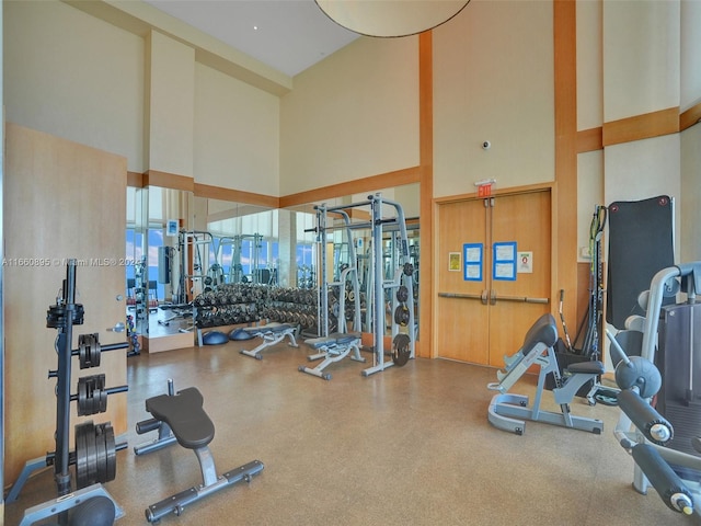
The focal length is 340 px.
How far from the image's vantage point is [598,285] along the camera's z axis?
379 cm

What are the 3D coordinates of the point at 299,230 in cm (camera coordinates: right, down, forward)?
(-111, -71, 742)

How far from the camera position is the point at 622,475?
2.32 m

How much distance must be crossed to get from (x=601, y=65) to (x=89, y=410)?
566 cm

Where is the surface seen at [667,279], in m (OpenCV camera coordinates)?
(1.91, 0.10, 2.05)

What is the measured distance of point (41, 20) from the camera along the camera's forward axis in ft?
16.3

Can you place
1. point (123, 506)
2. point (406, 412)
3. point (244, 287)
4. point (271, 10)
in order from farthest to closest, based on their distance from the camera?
1. point (244, 287)
2. point (271, 10)
3. point (406, 412)
4. point (123, 506)

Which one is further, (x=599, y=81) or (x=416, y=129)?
(x=416, y=129)

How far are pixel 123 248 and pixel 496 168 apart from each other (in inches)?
176

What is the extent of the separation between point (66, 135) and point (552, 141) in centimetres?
689

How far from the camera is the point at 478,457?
2529 mm

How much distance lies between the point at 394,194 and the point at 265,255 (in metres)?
3.36

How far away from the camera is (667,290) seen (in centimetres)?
212

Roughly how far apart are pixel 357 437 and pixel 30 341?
8.00 feet

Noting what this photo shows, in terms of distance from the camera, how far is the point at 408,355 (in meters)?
4.80

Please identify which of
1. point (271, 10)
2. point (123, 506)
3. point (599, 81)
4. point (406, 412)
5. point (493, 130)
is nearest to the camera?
point (123, 506)

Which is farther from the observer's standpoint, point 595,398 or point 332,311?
point 332,311

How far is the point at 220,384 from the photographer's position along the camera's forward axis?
4121mm

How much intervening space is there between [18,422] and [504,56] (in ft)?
20.4

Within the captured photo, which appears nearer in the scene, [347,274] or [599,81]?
[599,81]

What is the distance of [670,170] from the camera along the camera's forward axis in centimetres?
352

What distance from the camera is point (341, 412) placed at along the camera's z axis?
329 centimetres

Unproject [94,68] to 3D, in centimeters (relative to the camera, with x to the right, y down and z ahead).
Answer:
(-410, -312, 545)
